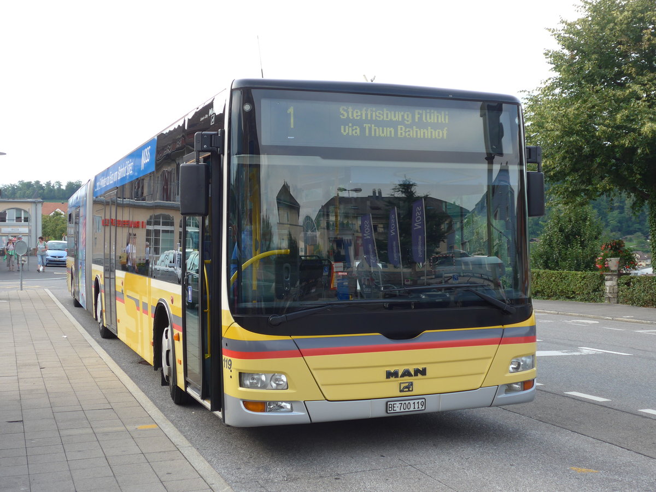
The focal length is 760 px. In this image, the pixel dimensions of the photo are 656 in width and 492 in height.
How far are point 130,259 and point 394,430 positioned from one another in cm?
502

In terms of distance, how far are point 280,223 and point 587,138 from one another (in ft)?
64.7

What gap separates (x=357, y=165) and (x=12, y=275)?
41448mm

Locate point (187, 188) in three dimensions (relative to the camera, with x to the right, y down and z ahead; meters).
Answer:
(-1.08, -0.44, 5.84)

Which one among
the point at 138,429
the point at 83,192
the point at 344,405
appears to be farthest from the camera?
the point at 83,192

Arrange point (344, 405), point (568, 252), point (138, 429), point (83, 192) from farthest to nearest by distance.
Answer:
point (568, 252) → point (83, 192) → point (138, 429) → point (344, 405)

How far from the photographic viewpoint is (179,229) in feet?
24.5

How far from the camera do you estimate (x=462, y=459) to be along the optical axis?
19.3 ft

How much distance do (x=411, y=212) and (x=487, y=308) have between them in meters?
1.01

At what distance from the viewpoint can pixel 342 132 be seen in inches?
233

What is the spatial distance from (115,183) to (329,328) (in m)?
7.41

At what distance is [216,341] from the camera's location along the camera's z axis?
6.08 metres

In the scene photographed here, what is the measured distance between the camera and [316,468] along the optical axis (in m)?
5.70

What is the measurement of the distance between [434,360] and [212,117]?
2726 millimetres

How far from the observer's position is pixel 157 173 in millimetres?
8781

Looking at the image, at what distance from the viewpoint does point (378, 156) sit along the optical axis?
235 inches

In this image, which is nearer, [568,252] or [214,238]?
[214,238]

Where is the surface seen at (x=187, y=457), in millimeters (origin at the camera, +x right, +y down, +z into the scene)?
(-1091, 1645, 5906)

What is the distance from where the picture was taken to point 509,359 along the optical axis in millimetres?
6211

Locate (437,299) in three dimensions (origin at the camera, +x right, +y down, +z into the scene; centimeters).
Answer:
(86, 42, 598)

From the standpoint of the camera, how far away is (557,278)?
89.0 ft

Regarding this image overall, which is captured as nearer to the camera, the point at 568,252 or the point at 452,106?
the point at 452,106

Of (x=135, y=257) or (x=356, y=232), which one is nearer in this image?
(x=356, y=232)
